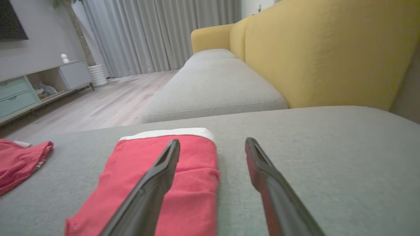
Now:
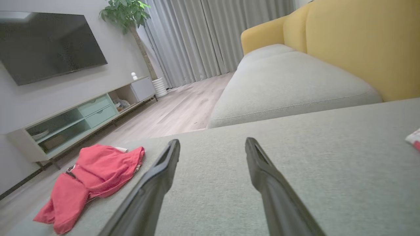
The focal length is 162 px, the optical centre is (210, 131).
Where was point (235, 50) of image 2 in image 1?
[186, 48]
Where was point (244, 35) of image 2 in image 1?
[194, 35]
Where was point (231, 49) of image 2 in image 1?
[181, 46]
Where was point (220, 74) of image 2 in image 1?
[169, 69]
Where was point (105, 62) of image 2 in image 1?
[24, 37]
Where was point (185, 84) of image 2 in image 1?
[130, 75]
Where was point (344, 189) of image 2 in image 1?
[226, 179]
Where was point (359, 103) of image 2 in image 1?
[270, 108]
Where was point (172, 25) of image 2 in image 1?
[117, 8]
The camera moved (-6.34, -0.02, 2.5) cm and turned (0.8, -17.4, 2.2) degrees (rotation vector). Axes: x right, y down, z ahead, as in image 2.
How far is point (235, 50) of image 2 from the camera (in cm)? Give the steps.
Same point in image 1: (186, 48)
Lens distortion: small
With the camera's turn undone = (186, 48) rotated by (-0.8, 17.4, -2.2) degrees = (232, 51)
Shift in x = 232 - 235 = -3 px, too small to triangulate
Depth ≈ 335.2 cm
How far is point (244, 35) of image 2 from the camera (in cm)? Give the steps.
Same point in image 1: (194, 35)
Lens distortion: small
With the camera's turn undone = (194, 35) rotated by (-0.8, 17.4, -2.2) degrees = (240, 37)
Shift in x = 240 - 244 = -4 px, too small to triangulate
Depth ≈ 249.8 cm
